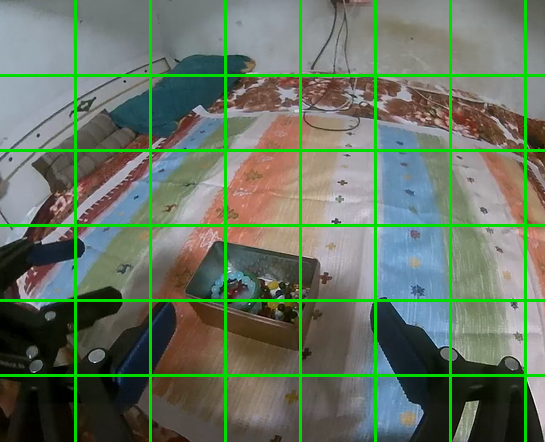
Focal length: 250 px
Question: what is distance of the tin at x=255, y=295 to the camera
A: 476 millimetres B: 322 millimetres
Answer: B

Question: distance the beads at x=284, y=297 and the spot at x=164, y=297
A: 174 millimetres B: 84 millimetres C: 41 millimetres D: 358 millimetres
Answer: A

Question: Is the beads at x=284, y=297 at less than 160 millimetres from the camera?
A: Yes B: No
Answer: B

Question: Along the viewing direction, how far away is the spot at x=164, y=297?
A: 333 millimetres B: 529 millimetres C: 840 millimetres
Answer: A

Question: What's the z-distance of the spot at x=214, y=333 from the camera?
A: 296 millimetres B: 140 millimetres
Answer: A

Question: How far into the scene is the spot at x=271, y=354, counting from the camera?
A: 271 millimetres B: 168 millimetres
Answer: A

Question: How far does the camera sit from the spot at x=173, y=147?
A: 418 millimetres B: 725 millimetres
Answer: B

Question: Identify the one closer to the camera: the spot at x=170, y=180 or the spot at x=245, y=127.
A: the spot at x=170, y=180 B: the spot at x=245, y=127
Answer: A

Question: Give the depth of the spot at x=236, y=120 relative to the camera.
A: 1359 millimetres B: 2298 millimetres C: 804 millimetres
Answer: C

